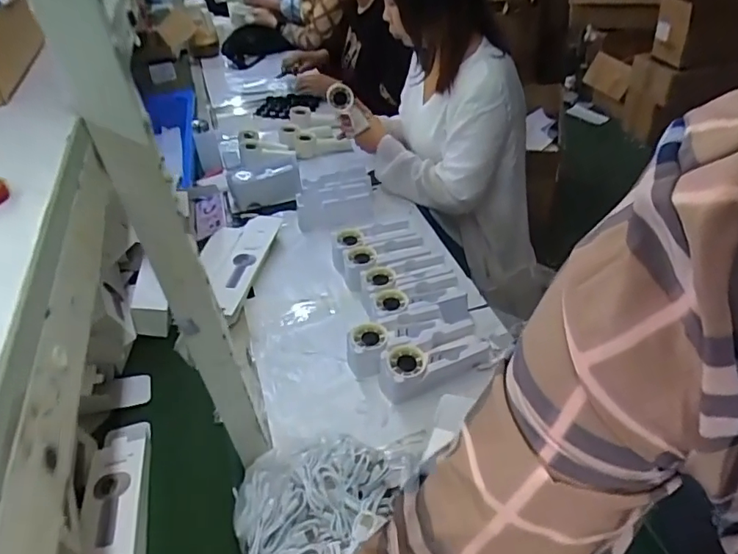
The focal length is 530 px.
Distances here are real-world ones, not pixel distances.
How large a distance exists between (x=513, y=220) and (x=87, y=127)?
39.67 inches

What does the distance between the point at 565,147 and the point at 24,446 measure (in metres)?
2.15

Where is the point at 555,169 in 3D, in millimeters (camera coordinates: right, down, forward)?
(714, -411, 2020)

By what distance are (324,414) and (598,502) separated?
1.912 ft

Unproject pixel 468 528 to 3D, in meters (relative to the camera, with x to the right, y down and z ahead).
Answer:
(0.047, 0.119, 0.251)

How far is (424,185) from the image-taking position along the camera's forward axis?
1.14m

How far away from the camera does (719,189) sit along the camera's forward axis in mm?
163

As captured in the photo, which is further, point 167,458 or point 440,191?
point 440,191

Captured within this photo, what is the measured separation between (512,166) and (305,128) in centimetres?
64.4

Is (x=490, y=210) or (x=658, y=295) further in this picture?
(x=490, y=210)

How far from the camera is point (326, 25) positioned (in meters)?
2.08

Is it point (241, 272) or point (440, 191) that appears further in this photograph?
point (440, 191)

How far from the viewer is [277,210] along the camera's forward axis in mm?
1218

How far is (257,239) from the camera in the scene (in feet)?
3.55

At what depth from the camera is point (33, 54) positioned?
15.57 inches

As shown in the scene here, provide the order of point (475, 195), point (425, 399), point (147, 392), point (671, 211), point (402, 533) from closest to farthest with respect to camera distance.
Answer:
point (671, 211), point (402, 533), point (425, 399), point (147, 392), point (475, 195)

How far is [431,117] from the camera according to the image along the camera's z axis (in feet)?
3.75

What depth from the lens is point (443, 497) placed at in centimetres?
26.0

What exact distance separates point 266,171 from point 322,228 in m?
0.25

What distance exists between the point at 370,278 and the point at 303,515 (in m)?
0.43

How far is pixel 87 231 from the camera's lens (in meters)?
0.34

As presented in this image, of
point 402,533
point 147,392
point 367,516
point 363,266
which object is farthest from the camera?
point 363,266

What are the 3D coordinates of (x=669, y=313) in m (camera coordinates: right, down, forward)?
(0.107, 0.013, 0.187)
